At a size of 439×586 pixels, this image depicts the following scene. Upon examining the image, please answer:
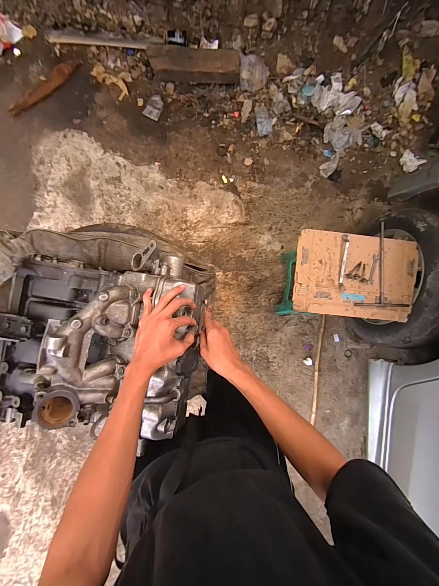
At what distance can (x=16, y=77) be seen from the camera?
118.3 centimetres

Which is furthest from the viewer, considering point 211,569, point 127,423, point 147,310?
point 147,310

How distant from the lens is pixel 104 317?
17.58 inches

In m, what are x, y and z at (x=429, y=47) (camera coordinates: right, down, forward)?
(0.941, -1.099, 1.123)

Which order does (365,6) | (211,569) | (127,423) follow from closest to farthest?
(211,569) → (127,423) → (365,6)

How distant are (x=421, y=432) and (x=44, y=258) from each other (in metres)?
1.171

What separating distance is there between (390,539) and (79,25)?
1.886m

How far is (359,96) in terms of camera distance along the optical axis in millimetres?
1219

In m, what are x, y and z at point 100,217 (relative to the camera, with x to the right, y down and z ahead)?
(-0.592, -0.374, 1.247)

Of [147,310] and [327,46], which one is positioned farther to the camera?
[327,46]

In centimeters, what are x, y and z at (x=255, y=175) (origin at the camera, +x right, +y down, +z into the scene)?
(18.6, -60.5, 128.5)

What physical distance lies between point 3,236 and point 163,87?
1059 mm

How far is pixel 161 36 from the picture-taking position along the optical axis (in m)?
1.142

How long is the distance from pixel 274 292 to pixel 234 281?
0.714 feet

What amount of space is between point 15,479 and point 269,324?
1.408 m

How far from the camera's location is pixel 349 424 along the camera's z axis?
1.301 meters

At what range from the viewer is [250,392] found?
452 millimetres

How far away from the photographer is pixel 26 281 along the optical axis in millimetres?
539

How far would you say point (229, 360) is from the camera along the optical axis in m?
0.481

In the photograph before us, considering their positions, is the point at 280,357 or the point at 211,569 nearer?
the point at 211,569

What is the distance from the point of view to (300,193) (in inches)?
50.97

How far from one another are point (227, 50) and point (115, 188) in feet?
2.656

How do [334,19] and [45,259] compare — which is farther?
[334,19]
